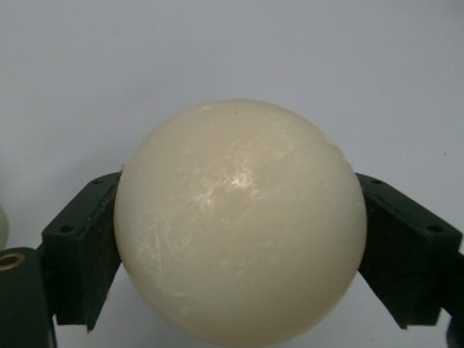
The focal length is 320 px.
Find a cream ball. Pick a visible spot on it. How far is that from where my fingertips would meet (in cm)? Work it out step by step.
Where the fingertips would meet: at (225, 195), depth: about 11.4 cm
Cream ball: at (239, 205), depth: about 6.9 cm
Ahead = object depth - fingertip depth = 6.9 - 11.4 = -4.5 cm
Right of the fingertips: about -0.1 cm
Down from the fingertips: about -0.1 cm
Total distance = sqrt(ahead^2 + right^2 + down^2) = sqrt((-4.5)^2 + (-0.1)^2 + (-0.1)^2) = 4.5 cm
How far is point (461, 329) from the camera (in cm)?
6.4
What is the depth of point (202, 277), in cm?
6.6
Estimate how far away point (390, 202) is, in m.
0.078
